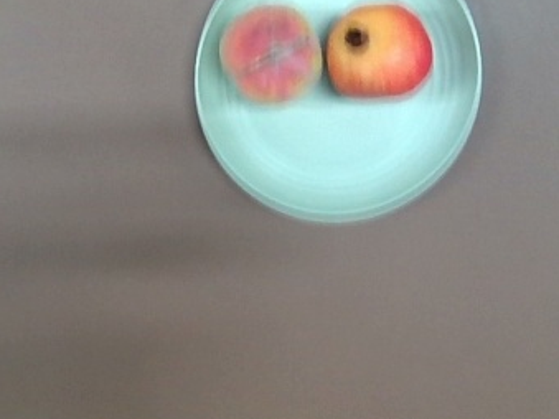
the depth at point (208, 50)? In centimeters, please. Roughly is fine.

51 centimeters or so.

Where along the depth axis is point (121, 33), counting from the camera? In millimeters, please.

525 millimeters from the camera.

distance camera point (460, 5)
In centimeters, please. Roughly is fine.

It's about 50 centimeters away.

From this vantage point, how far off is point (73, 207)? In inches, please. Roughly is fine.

Maybe 22 inches.

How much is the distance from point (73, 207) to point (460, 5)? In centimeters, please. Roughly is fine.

approx 36 centimeters

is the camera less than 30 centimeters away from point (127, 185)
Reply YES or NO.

NO.

